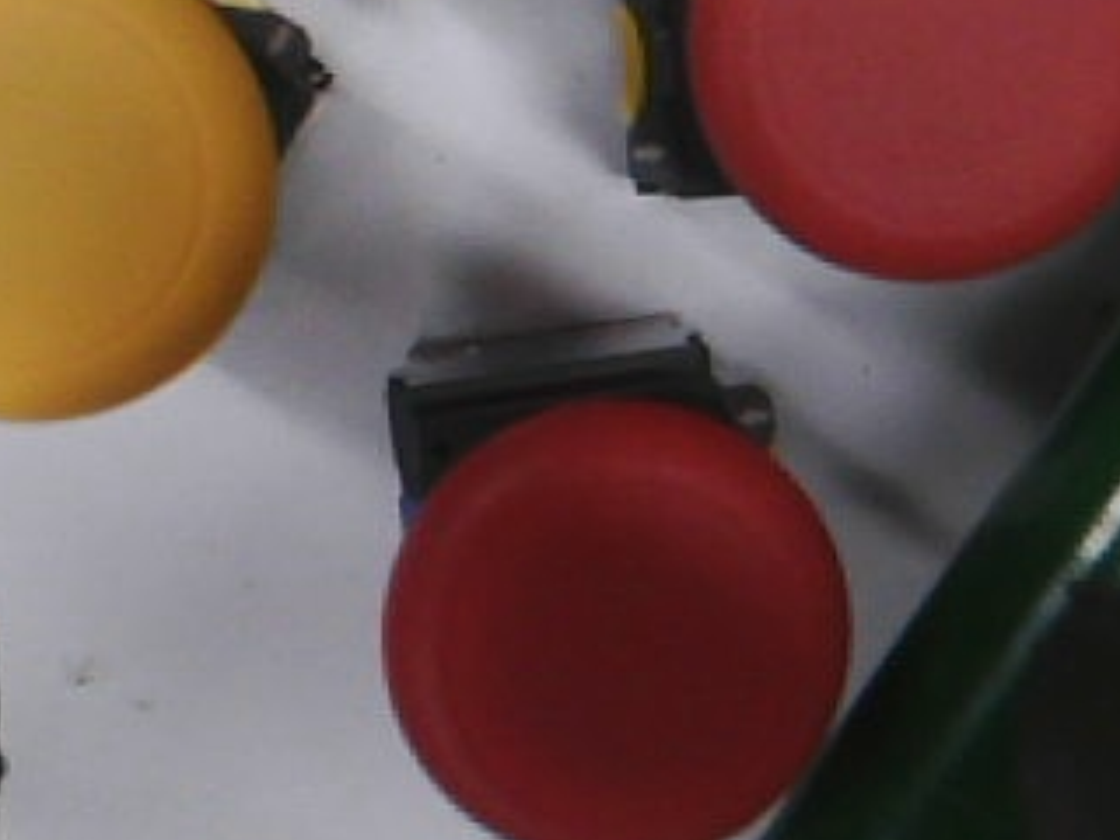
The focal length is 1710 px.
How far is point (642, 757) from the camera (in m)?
0.138
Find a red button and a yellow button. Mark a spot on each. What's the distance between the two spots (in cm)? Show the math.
Red button: at (621, 593), depth: about 13.7 cm
Yellow button: at (29, 162), depth: about 13.1 cm
Gap across the image: about 5.7 cm
Depth gap = 13.7 - 13.1 = 0.6 cm
Total distance = sqrt(gap across the image^2 + depth gap^2) = sqrt(5.7^2 + 0.6^2) = 5.7 cm
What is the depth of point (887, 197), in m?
0.134
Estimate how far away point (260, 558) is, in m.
0.212
